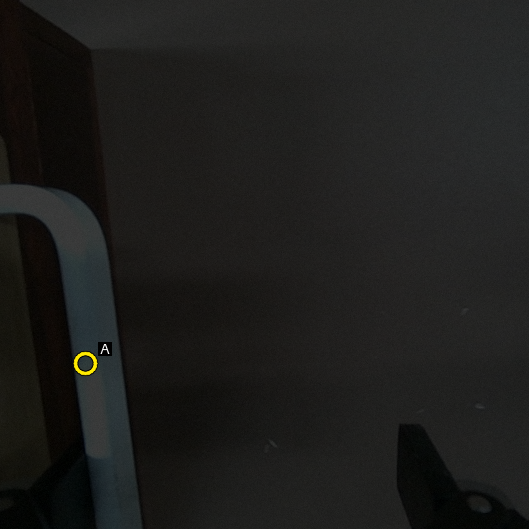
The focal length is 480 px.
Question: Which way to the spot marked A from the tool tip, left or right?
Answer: left

